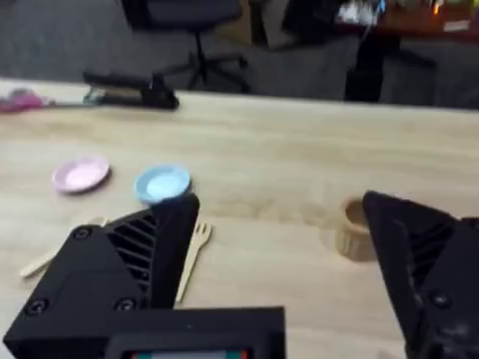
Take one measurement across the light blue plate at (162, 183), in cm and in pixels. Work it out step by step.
True size ~ 7.8 cm
Opposite edges: (135, 191), (189, 175)
Apparent size = sqrt((189 - 135)**2 + (191 - 175)**2) = 56 px
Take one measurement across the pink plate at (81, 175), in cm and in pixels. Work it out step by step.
True size ~ 8.1 cm
Opposite edges: (52, 182), (109, 169)
Apparent size = sqrt((109 - 52)**2 + (182 - 169)**2) = 58 px
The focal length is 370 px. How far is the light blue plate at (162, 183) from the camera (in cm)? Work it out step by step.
Depth = focal length * true size / apparent size = 370 * 7.8 / 56 = 51.5 cm
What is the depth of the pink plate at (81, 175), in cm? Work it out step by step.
Depth = focal length * true size / apparent size = 370 * 8.1 / 58 = 51.7 cm
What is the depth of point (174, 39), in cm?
326.5
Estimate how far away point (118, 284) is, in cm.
11.8
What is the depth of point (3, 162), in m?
0.58
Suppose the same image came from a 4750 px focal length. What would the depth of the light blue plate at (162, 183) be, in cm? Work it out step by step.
Depth = focal length * true size / apparent size = 4750 * 7.8 / 56 = 661.6 cm
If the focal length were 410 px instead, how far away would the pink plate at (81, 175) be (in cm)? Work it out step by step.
Depth = focal length * true size / apparent size = 410 * 8.1 / 58 = 57.3 cm
